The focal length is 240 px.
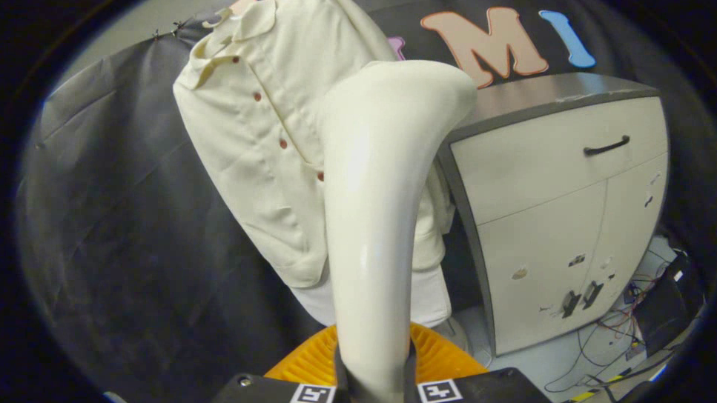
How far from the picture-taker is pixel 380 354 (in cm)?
8.0

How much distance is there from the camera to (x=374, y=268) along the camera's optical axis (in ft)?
0.278

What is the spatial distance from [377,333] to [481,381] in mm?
47

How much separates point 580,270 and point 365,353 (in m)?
0.437

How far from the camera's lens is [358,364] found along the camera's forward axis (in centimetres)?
8.1

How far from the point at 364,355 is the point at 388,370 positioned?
14mm

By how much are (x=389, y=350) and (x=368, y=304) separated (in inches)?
1.04

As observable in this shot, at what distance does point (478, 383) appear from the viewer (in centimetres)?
5.2

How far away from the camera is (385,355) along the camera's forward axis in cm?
8.0

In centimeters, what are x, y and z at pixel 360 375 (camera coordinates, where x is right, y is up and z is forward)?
(-0.1, -8.6, 7.9)

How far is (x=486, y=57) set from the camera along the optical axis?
442 millimetres

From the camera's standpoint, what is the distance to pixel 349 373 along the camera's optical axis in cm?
8.2

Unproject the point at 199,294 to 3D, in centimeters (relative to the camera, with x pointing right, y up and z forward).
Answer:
(-40.0, -24.5, 46.0)

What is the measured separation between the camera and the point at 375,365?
79 millimetres

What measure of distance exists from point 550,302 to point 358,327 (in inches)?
19.41

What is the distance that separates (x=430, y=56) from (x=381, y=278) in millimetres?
624

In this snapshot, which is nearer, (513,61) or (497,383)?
(497,383)

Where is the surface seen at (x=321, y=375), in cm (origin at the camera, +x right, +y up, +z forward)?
(-1.8, -8.1, 7.4)

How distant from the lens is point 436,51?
466mm
